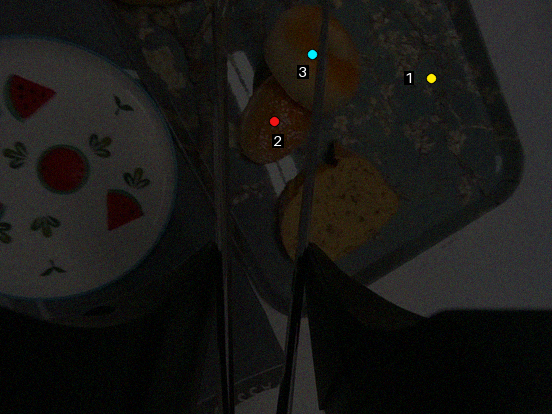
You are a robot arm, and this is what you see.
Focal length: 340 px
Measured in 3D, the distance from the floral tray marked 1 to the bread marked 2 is 18 centimetres.
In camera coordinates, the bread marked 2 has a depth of 26 centimetres.
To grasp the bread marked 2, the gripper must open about 6 centimetres.
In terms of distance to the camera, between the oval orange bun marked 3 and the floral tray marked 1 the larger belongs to the floral tray.
